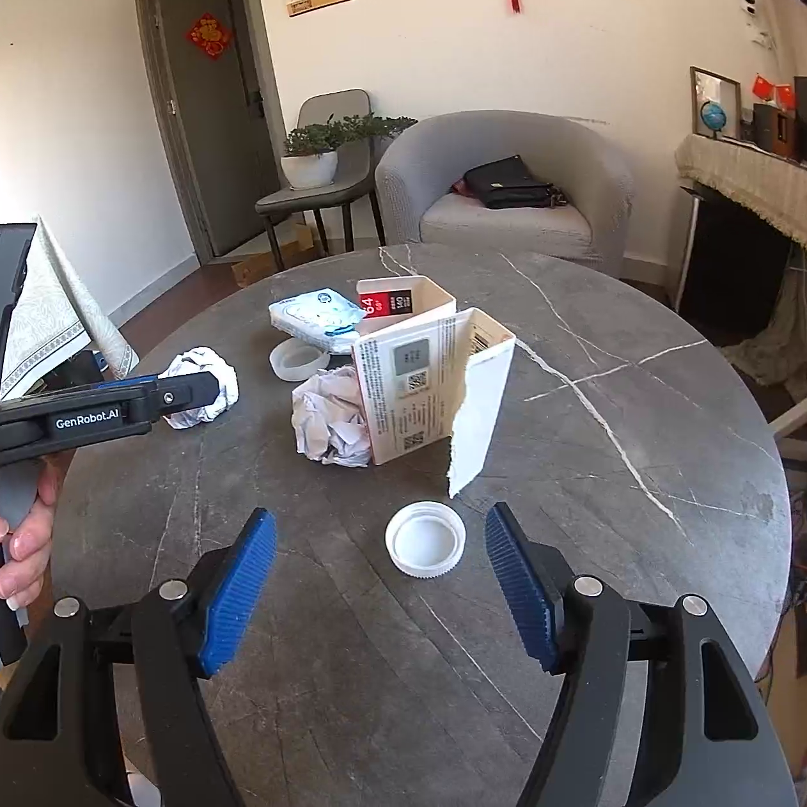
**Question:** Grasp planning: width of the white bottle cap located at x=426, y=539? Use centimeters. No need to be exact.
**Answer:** 3 cm

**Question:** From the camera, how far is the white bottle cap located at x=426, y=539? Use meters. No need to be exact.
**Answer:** 0.15 m

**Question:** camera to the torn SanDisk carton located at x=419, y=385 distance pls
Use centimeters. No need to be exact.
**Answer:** 16 cm

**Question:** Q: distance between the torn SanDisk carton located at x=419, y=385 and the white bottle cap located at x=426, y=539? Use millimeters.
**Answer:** 63 mm

